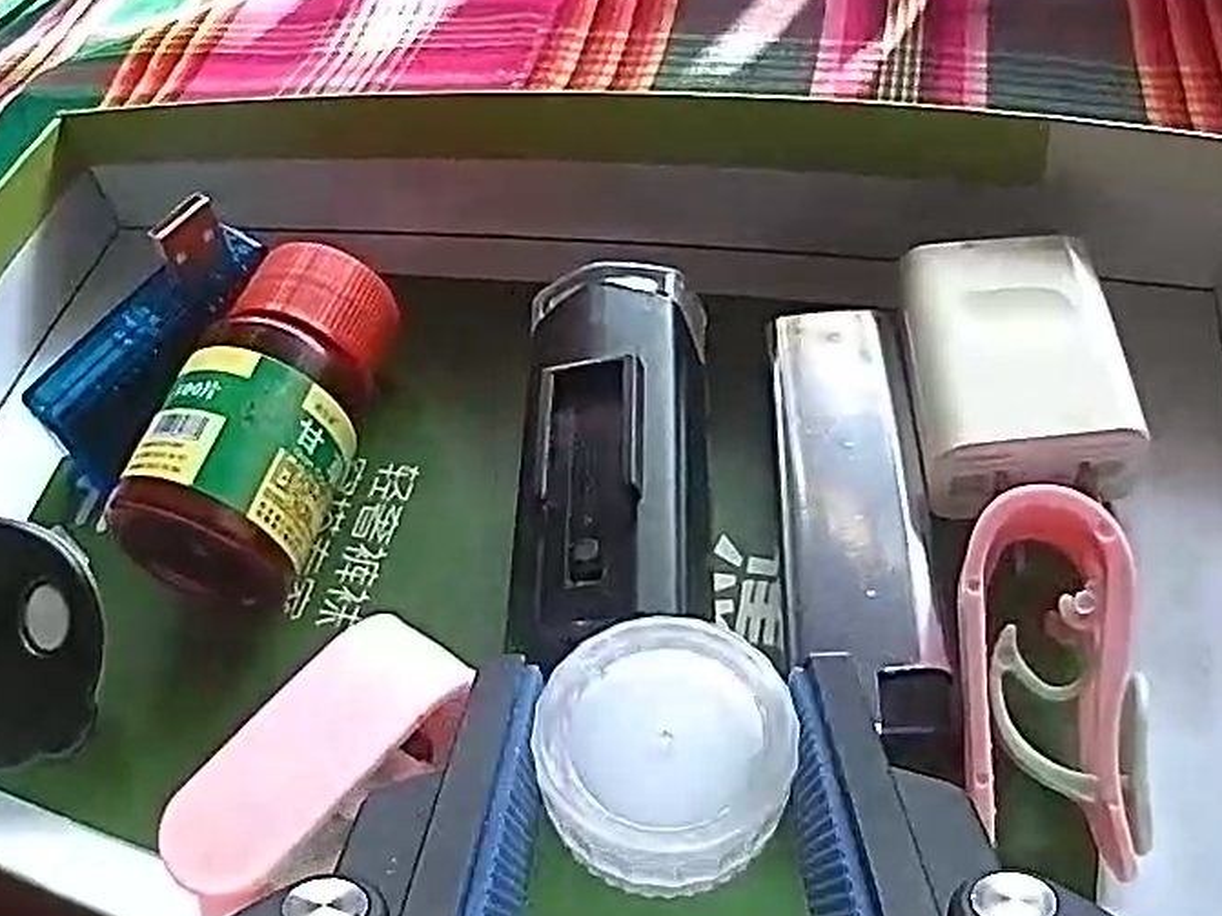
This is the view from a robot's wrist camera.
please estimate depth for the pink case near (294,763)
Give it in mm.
128 millimeters
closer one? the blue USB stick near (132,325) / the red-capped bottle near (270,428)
the red-capped bottle
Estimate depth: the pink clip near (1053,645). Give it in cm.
13.4 centimeters
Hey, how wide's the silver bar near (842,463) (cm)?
1.9 centimeters
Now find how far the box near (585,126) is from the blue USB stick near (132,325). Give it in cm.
8.9 centimeters
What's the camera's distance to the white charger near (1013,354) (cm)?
15.8 centimeters
